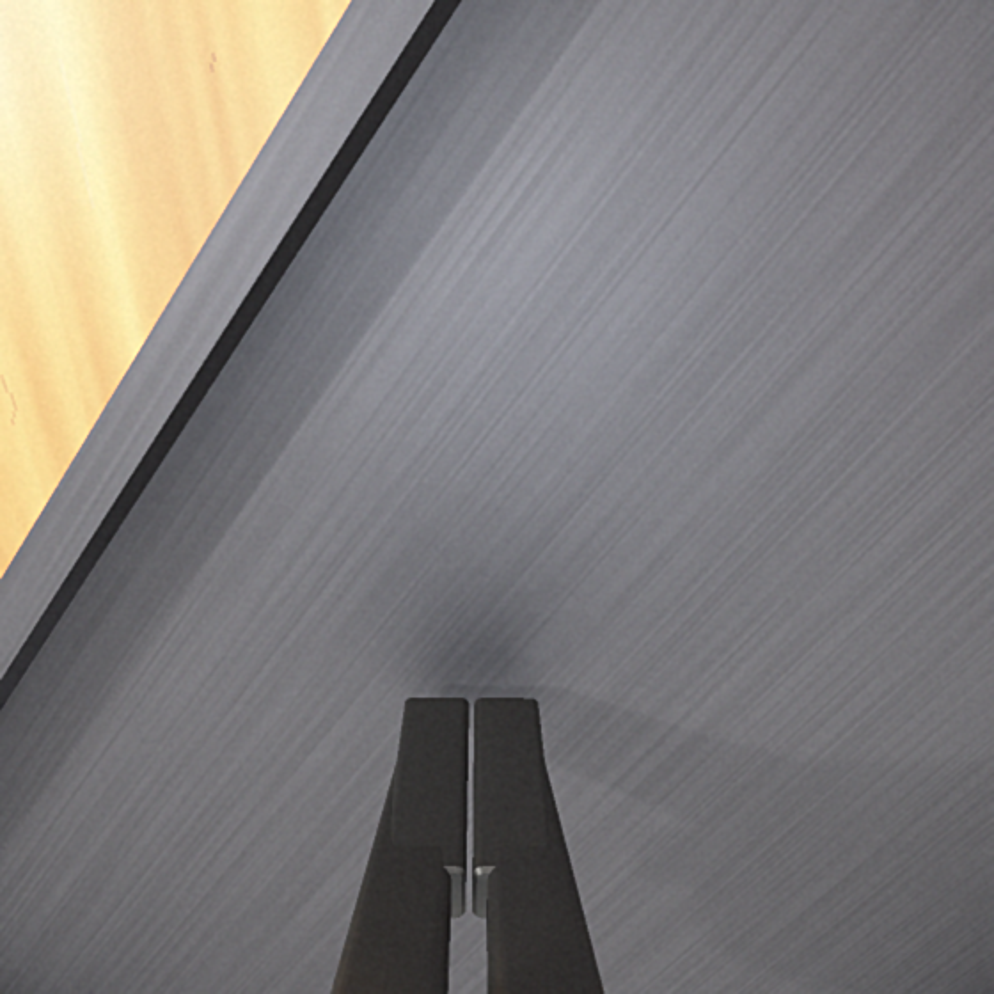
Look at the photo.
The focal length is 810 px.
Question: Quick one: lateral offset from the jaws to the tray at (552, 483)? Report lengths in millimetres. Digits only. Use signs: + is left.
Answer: -12

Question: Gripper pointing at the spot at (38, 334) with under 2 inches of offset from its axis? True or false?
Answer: false

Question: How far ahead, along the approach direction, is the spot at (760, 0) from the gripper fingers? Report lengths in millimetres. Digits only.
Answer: 6

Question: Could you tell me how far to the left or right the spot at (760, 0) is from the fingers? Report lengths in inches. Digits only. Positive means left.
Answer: -1.3

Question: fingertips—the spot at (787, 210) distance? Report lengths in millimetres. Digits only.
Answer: 81

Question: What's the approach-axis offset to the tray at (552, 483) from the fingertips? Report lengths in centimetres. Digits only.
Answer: 0.6

